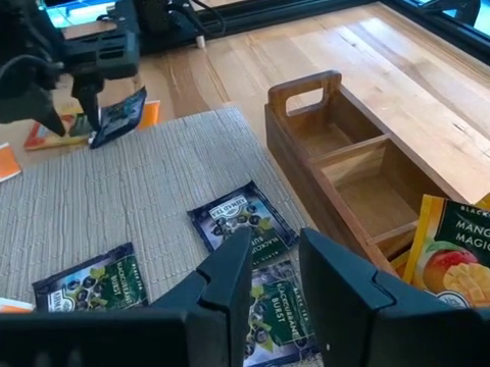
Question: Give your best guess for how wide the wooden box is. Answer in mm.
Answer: approximately 89 mm

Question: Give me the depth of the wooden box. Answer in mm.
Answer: approximately 272 mm

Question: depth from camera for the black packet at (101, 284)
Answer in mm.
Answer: approximately 246 mm

